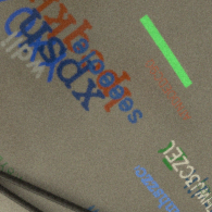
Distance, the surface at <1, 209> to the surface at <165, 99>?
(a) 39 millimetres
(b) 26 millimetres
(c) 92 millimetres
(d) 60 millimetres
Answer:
(c)
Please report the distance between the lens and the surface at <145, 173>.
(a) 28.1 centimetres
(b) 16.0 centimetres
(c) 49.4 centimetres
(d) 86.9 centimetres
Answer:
(b)
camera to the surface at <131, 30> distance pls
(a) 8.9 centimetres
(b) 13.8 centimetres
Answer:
(b)
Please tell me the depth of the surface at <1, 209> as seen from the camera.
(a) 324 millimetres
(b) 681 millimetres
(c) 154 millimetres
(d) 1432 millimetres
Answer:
(c)
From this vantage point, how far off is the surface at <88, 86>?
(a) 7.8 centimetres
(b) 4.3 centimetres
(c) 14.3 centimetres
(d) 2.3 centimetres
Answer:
(c)
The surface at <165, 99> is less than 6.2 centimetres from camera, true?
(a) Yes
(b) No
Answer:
(b)
